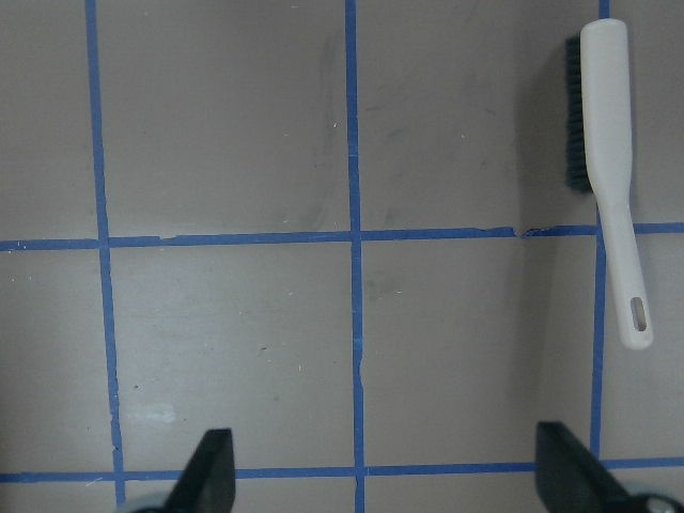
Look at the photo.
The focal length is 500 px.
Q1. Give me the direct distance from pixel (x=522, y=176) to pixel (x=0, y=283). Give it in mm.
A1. Roughly 516 millimetres

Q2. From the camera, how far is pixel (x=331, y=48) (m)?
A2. Roughly 0.460 metres

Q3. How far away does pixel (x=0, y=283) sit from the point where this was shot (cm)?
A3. Roughly 48.4 centimetres

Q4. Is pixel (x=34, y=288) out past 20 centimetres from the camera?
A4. Yep

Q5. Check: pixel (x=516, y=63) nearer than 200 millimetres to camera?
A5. Nope

